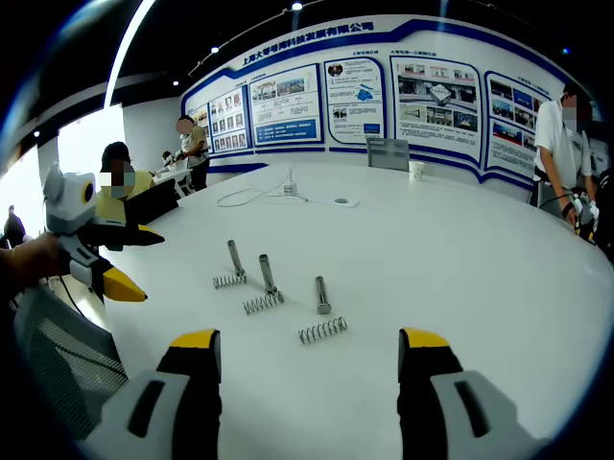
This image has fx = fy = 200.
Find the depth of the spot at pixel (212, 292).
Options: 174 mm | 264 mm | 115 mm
264 mm
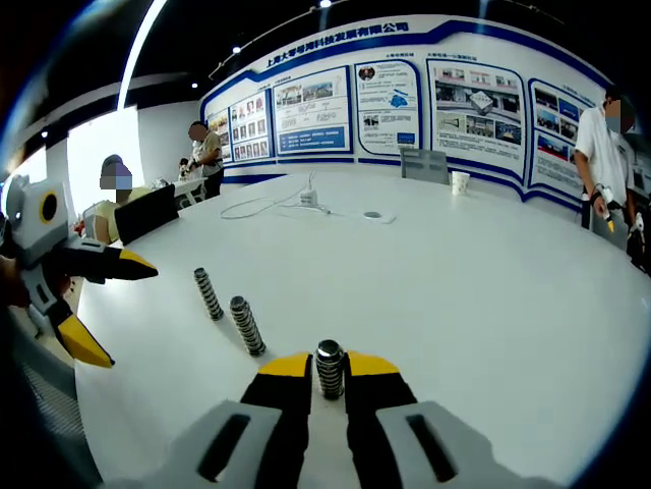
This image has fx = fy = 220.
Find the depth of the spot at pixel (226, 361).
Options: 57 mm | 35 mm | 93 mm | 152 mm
152 mm
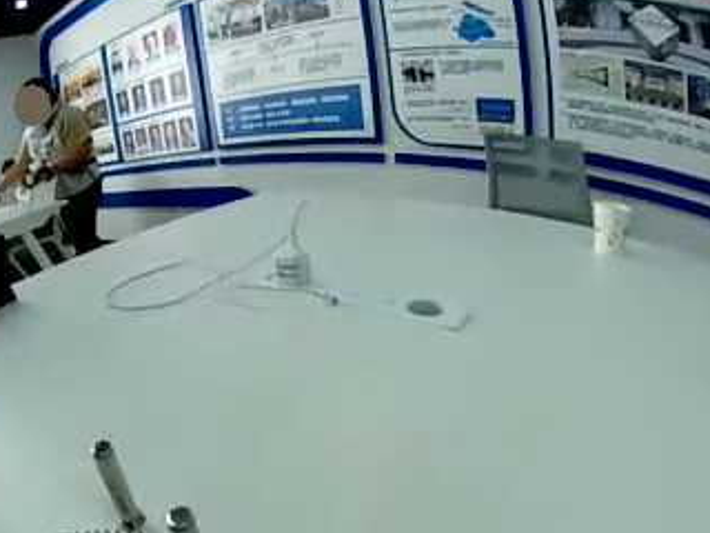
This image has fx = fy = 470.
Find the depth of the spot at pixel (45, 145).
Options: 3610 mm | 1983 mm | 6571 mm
1983 mm
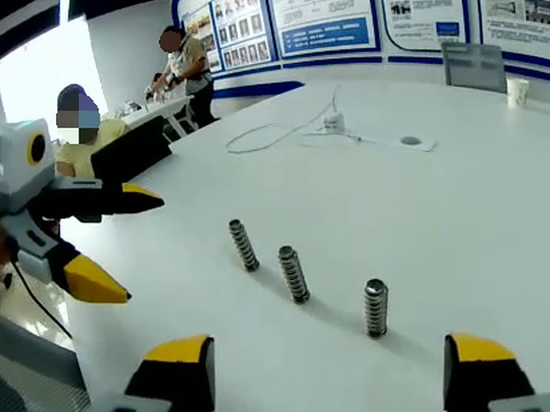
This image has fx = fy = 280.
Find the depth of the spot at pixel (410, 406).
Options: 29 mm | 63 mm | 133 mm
133 mm
